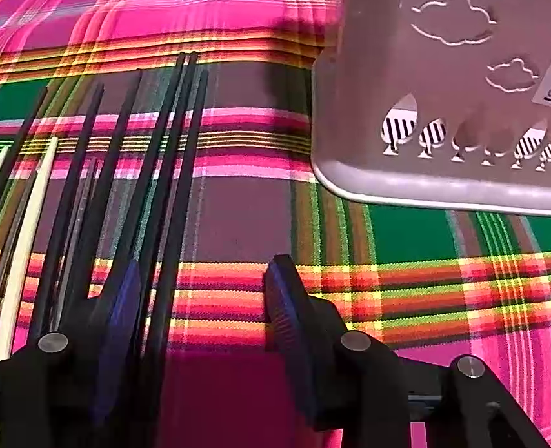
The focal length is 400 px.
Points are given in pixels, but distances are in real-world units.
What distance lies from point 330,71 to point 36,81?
0.545 ft

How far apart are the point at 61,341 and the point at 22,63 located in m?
0.210

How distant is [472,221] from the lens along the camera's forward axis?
0.492 ft

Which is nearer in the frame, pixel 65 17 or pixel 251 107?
pixel 251 107

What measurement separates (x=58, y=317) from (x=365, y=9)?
0.452ft

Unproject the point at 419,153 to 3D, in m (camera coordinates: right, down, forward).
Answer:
(0.053, -0.024, 0.138)

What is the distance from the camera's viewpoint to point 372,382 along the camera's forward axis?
0.074 metres

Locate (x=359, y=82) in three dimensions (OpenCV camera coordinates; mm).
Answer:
(28, -43, 118)

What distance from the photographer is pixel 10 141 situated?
0.164m

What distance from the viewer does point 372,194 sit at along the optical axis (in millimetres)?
153

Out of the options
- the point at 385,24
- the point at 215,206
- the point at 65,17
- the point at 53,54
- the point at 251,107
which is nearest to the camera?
the point at 385,24

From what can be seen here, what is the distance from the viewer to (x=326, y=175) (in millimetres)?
156

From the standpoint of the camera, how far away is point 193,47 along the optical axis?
202 mm

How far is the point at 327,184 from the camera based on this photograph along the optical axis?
15.6cm

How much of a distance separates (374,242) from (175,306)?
0.074 m

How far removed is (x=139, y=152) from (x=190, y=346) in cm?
8.8

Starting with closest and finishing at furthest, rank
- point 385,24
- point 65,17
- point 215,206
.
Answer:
point 385,24
point 215,206
point 65,17

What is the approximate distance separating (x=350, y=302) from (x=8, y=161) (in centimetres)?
16.4

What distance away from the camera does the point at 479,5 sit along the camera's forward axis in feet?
0.279

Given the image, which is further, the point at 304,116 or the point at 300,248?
the point at 304,116

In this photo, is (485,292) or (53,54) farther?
(53,54)

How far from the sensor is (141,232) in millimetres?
142

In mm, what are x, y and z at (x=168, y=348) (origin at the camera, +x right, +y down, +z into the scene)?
(-33, 41, 120)
